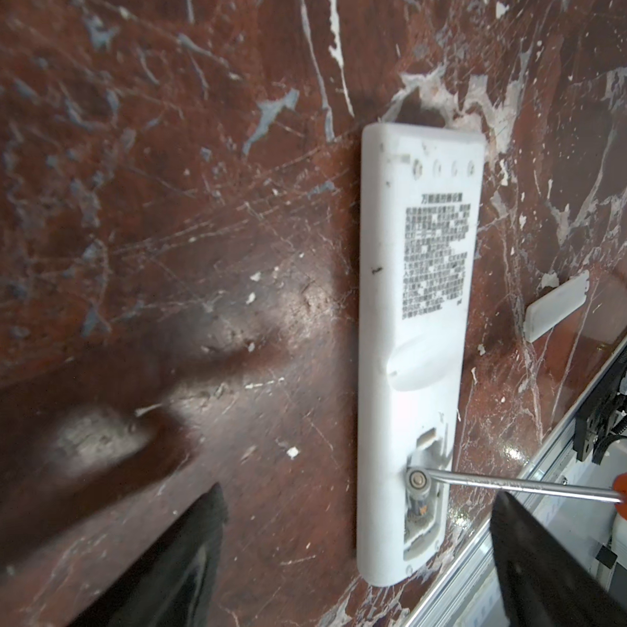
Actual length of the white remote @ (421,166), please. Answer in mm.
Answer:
174 mm.
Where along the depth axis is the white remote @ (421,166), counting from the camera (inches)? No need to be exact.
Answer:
4 in.
